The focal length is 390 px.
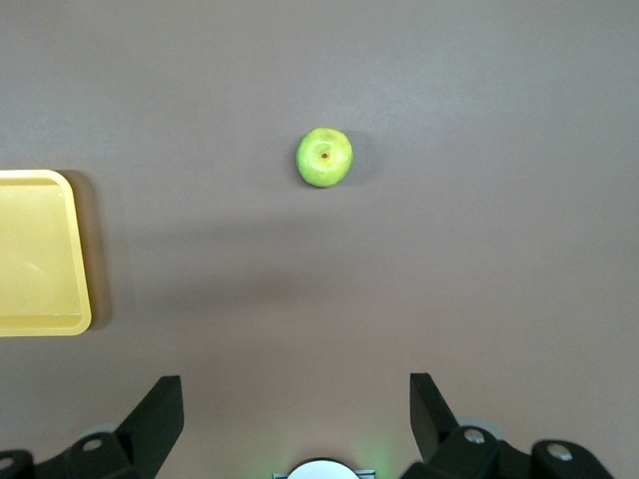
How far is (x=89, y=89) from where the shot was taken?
0.566m

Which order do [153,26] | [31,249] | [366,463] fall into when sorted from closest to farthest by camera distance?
[153,26] < [31,249] < [366,463]

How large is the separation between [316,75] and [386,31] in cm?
11.6

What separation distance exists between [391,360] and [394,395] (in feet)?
0.216

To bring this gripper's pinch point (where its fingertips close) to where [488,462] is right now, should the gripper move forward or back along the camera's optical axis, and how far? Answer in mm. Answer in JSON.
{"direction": "back", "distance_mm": 70}

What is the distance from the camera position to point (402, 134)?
57.0cm

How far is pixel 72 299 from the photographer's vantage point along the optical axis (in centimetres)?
62.7

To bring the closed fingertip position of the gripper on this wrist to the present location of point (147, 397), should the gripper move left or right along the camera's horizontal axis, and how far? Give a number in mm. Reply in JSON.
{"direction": "left", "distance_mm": 49}

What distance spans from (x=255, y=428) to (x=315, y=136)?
51.0 centimetres

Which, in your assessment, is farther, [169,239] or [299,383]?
[299,383]

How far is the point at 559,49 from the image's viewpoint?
0.540m

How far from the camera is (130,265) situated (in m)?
0.620

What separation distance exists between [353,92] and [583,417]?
0.666 meters

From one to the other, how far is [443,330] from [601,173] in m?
0.337

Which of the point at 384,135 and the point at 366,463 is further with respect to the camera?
the point at 366,463

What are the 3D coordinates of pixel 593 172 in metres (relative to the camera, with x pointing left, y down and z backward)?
(-0.407, -0.104, -0.574)

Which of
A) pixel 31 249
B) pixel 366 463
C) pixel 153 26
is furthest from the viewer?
pixel 366 463

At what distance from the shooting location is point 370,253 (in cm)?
60.8

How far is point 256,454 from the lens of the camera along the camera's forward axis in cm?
68.9

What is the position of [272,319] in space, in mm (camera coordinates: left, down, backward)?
(82, 129, -634)

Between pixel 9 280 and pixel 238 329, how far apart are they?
379mm

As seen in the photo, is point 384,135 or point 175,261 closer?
point 384,135

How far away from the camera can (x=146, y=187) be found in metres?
0.594

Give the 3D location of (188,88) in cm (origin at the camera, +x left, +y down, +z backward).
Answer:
(19.6, -22.4, -56.3)

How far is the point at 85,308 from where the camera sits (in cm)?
60.4

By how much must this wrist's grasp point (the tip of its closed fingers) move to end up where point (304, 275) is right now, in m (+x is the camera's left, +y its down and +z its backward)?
(0.018, -0.004, -0.454)

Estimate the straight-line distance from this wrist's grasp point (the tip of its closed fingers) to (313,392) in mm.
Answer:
535
